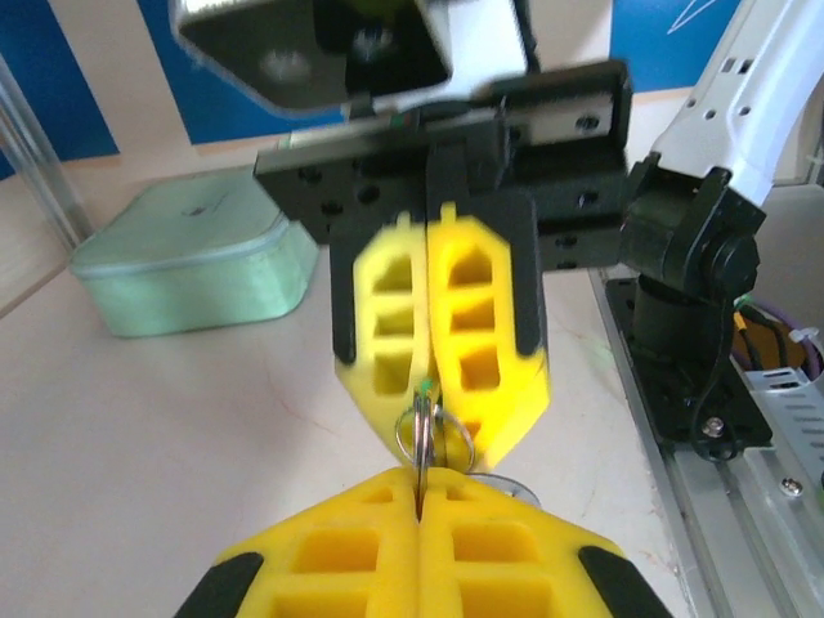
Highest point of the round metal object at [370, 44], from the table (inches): 11
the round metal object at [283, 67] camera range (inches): 4
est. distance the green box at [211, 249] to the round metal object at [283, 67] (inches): 16
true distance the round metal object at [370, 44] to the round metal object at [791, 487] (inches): 14
